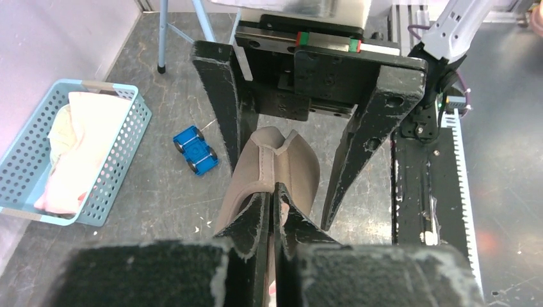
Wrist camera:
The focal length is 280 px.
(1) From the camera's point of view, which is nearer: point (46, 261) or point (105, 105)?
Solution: point (46, 261)
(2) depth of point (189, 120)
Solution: around 62.9 cm
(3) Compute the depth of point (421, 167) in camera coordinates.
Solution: around 52.8 cm
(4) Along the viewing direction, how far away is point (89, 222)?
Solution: around 49.7 cm
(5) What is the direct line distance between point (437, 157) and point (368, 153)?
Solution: around 45.5 cm
